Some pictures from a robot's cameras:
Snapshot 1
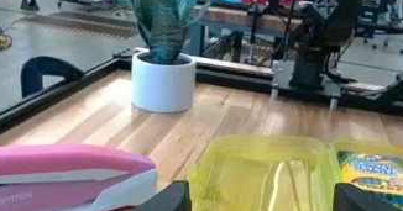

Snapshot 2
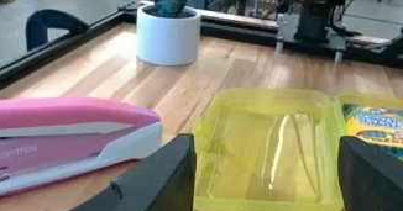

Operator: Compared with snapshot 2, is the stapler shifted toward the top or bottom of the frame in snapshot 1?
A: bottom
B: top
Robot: A
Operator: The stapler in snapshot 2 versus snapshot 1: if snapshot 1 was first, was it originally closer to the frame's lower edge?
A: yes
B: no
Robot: A
